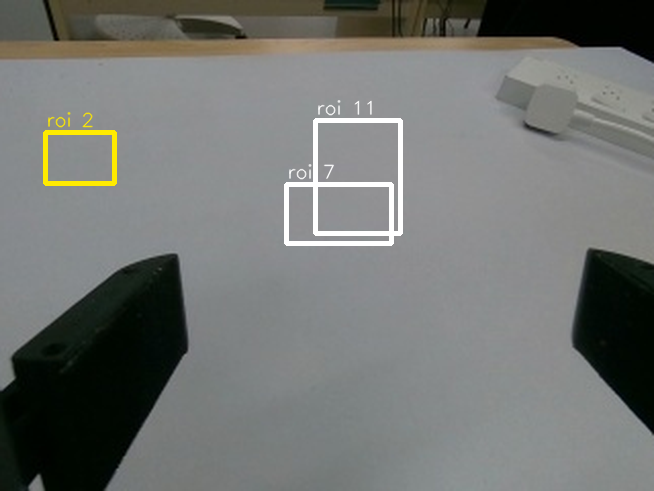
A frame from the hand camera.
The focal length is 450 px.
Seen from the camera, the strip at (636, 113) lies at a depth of thirty-eight centimetres.
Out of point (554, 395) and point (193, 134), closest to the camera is point (554, 395).
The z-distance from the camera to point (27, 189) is twenty-five centimetres.
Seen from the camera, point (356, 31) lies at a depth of one hundred ninety-three centimetres.
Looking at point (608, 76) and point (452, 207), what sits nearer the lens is point (452, 207).
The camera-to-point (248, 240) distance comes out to twenty-four centimetres.
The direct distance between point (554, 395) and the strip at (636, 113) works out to thirty-two centimetres.
